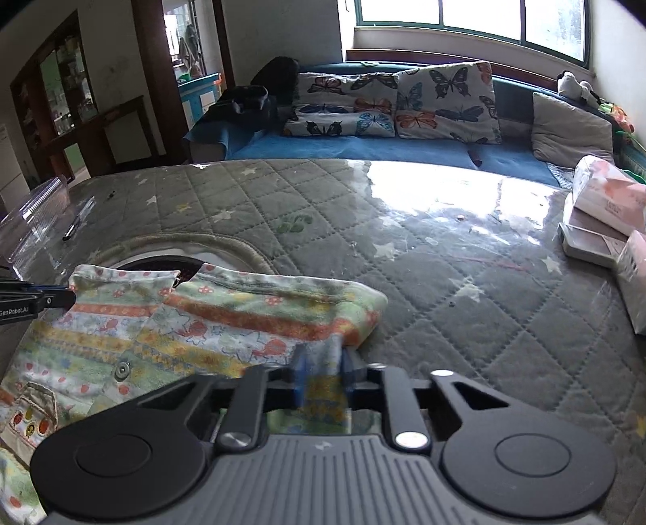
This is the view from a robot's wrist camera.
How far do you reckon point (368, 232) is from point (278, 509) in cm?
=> Around 24.5 cm.
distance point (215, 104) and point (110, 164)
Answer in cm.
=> Around 208.2 cm.
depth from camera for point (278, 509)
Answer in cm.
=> Around 4.0 cm.
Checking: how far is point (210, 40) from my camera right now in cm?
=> Around 296.3 cm.
